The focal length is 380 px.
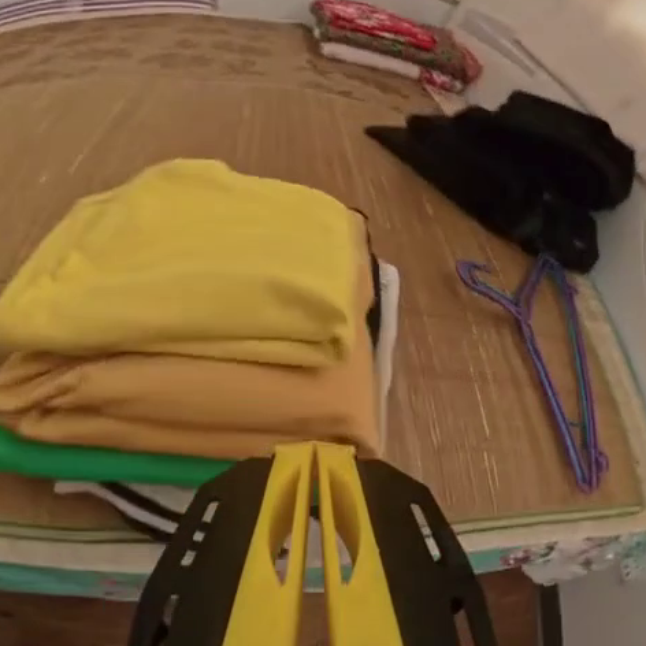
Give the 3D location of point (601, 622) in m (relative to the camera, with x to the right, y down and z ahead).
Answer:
(0.707, 0.645, 0.592)

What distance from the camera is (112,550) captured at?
0.244 metres

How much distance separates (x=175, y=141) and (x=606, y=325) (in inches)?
34.22

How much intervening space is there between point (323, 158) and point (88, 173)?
39.7 cm

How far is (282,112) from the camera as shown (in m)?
0.816

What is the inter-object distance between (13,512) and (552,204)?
0.944 metres

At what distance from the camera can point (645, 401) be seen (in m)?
0.578

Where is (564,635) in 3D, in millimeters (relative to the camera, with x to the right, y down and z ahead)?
(673, 753, 665)

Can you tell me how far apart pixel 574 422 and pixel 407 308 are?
0.946 ft

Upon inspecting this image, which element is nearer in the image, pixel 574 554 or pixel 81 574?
pixel 81 574

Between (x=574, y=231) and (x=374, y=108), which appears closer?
(x=574, y=231)

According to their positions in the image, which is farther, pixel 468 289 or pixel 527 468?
pixel 468 289

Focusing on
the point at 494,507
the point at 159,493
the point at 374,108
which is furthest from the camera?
the point at 374,108

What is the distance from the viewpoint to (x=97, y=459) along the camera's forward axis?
21.7cm

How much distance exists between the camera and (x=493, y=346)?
1.694 ft

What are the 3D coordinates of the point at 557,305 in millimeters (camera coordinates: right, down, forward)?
(421, -56, 646)

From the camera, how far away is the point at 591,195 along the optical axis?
666 millimetres

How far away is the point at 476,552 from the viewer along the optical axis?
33.9 cm

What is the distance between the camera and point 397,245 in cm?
59.1

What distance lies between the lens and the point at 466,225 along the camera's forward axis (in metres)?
0.705

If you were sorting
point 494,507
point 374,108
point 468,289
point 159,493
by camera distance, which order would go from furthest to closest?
point 374,108
point 468,289
point 494,507
point 159,493

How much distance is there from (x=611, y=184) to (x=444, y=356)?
53.7 centimetres

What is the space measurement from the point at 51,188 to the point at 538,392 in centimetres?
75.9
